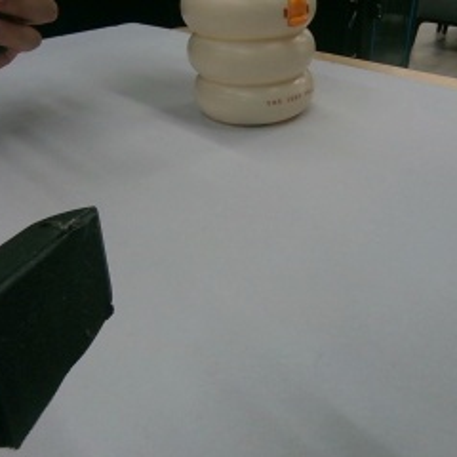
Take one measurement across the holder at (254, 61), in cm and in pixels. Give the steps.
Actual span ≈ 9.4 cm
Opposite edges: (191, 62), (311, 62)
Apparent span = 311 − 191 = 120 px
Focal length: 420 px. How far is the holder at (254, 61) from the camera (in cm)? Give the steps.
Depth = focal length × actual span ÷ apparent span = 420 × 9.4 ÷ 120 = 32.9 cm
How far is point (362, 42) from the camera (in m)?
1.573
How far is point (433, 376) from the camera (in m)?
0.153
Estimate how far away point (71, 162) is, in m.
0.294
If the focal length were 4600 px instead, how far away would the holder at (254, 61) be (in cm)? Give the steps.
Depth = focal length × actual span ÷ apparent span = 4600 × 9.4 ÷ 120 = 360.3 cm
